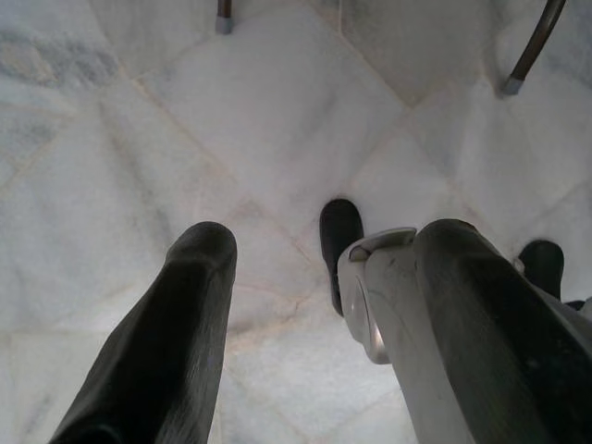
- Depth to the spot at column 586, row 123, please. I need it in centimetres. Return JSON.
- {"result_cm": 58.6}
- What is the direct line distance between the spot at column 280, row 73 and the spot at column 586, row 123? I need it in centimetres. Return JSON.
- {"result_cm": 49.6}
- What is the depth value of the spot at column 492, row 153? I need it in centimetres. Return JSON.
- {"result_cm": 59.5}
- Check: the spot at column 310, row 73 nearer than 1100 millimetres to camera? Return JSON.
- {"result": true}
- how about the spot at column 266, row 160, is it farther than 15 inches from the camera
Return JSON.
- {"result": true}
